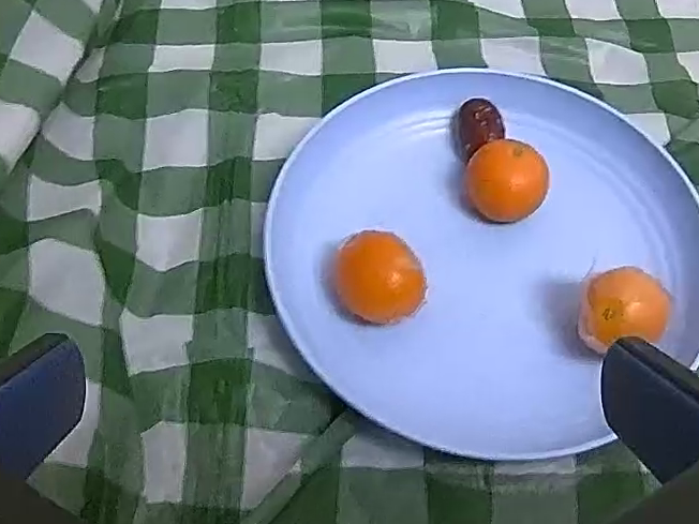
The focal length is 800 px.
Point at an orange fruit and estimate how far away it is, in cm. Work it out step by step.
Location: (506, 171)
Edges: (464, 181), (548, 181)
Apparent span = 548 − 464 = 84 px
Actual span ≈ 3.8 cm
Distance from the camera = focal length × actual span / apparent span = 800 × 3.8 / 84 = 36.2 cm
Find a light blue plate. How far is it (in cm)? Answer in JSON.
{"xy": [488, 374], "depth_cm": 31.4}
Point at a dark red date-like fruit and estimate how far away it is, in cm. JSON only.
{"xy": [476, 118], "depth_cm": 38.4}
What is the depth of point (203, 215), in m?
0.362
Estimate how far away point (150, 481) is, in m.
0.263
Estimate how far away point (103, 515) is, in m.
0.238
